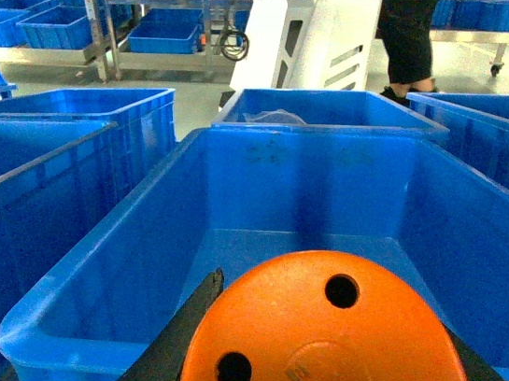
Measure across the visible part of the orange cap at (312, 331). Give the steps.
Real size ≈ 4.3 cm
Endpoints: (194, 331), (447, 331)
Apparent size = 447 - 194 = 253 px
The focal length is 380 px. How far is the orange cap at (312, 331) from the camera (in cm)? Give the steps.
Depth = focal length × real size / apparent size = 380 × 4.3 / 253 = 6.5 cm
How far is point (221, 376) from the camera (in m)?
0.061
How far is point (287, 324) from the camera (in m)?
0.062
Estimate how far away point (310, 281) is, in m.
0.066
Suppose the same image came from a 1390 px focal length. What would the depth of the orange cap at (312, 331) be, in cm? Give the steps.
Depth = focal length × real size / apparent size = 1390 × 4.3 / 253 = 23.6 cm
